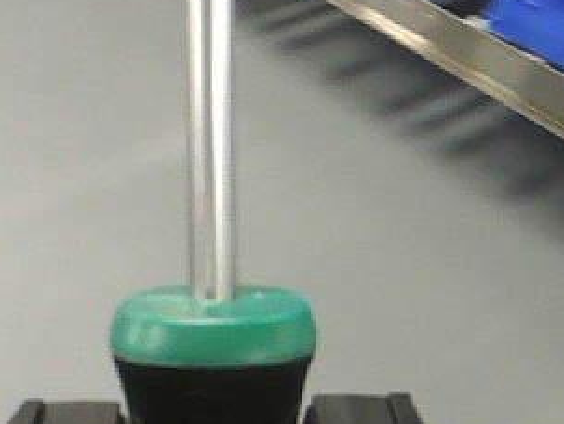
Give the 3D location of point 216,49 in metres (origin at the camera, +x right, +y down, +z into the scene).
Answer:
(-0.008, -0.020, 0.114)

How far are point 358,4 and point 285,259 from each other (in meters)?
0.530

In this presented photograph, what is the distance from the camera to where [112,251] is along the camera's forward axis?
162.9cm

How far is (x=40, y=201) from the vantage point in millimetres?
1704

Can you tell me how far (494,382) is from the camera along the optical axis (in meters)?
1.523

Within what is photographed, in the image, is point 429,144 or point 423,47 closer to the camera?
point 423,47

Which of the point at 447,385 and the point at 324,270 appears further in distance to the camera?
the point at 324,270

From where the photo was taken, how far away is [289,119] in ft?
6.583

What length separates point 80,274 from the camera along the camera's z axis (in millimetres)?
1580

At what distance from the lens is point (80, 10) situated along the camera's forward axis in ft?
7.363

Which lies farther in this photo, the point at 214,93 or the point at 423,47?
the point at 423,47

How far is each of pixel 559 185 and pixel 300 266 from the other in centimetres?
60.9

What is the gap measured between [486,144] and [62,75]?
0.935 metres

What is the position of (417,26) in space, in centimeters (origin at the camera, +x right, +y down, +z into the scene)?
(25.0, -34.3, 174.0)

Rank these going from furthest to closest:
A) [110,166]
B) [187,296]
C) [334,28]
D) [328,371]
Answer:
[334,28]
[110,166]
[328,371]
[187,296]

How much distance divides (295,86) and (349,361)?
0.795 metres

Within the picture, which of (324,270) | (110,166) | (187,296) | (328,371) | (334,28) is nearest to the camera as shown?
(187,296)

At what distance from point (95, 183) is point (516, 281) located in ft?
2.645

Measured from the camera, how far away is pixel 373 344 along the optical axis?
1553 mm

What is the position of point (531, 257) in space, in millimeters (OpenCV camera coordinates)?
(463, 85, 1759)

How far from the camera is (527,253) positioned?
1.763m

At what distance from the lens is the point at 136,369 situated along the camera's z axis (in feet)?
0.335

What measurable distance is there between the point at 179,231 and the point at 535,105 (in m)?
0.658
